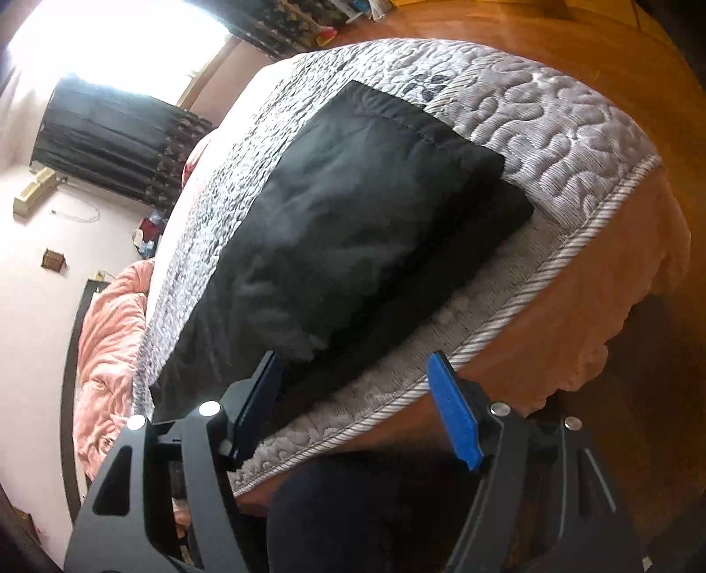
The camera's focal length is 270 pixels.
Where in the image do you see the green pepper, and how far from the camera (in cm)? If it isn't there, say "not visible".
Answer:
not visible
